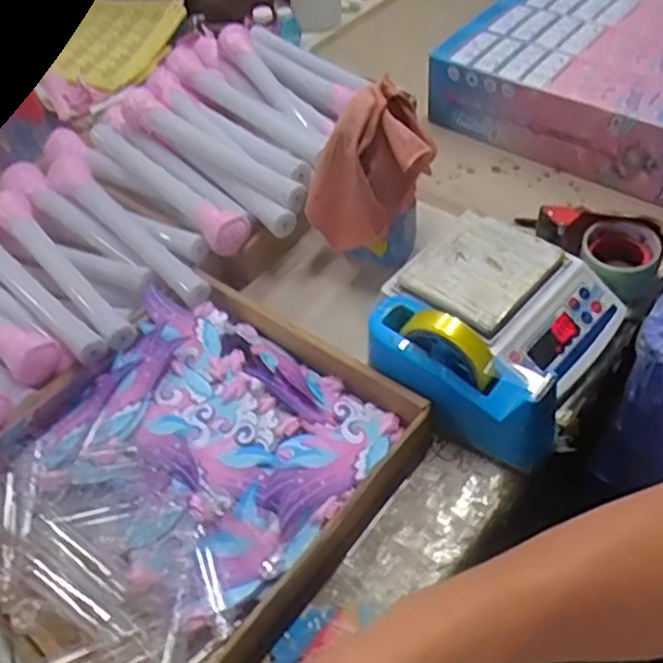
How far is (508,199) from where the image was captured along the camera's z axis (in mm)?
976

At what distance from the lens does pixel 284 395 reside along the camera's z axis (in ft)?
2.236

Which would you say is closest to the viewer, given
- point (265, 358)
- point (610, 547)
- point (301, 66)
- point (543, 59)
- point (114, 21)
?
point (610, 547)

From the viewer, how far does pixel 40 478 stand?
2.134ft

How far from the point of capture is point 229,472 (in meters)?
0.649

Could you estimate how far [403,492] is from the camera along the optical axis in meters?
0.676

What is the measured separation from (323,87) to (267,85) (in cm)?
8.8

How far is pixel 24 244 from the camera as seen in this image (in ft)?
2.868

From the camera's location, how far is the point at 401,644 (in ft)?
1.052

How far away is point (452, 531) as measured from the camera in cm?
63.9

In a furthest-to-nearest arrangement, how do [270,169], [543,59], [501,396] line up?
1. [543,59]
2. [270,169]
3. [501,396]

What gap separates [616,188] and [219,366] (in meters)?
0.585

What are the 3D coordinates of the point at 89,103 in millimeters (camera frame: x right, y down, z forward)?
(-392, -368, 1106)

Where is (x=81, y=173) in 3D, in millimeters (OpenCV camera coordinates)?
(-339, -214, 927)

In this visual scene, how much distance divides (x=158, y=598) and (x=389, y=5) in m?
1.318

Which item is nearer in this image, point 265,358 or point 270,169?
point 265,358

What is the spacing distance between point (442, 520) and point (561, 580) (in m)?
0.320

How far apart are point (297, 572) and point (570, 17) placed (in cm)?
90.3

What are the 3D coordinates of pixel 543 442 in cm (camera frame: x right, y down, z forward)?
(20.5, 10.7, 66.0)

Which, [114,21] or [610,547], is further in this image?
[114,21]

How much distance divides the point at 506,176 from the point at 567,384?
40.3 centimetres

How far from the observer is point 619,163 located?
899 mm

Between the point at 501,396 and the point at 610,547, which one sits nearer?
the point at 610,547
